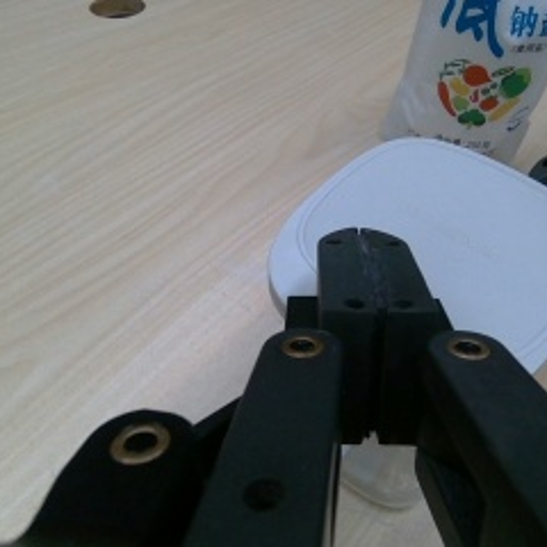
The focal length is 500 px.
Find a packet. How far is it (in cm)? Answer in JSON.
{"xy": [488, 46], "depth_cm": 25.7}
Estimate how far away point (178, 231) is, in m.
0.280
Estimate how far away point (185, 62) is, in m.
0.399
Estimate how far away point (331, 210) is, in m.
0.130
